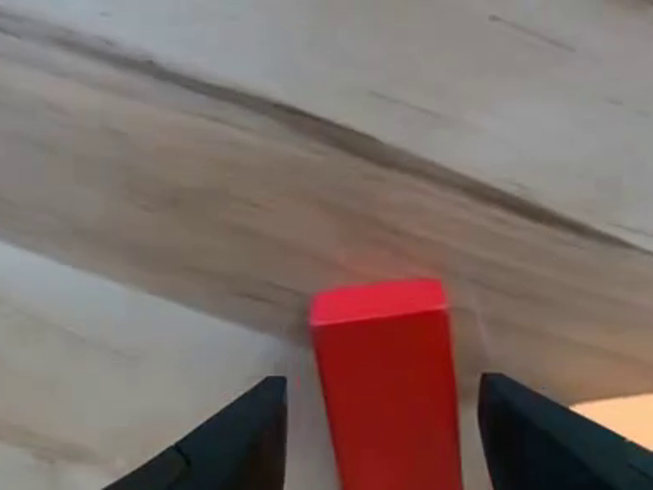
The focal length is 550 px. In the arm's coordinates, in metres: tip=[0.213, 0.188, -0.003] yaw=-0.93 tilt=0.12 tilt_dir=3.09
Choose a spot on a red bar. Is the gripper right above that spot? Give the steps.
Red bar: at (386, 420)
Where the gripper would land: (387, 396)
Offset right in the image ≈ 0.000 m
Offset up in the image ≈ 0.000 m
Image right, in the arm's axes = (cos(yaw), sin(yaw)) = (cos(-0.93), sin(-0.93)) = (0.598, -0.802)
Image up, in the arm's axes = (-sin(yaw), cos(yaw)) = (0.802, 0.598)
Move = offset right * image right + offset up * image up = 0.000 * (0.598, -0.802) + 0.000 * (0.802, 0.598) = (0.000, 0.000) m
New position = tip + move = (0.213, 0.188) + (0.000, 0.000) = (0.213, 0.188) m
Length of the move = sqrt(0.000^2 + 0.000^2) = 0.000 m
Lined up (within 0.02 m)? 0.000 < 0.02, so yes
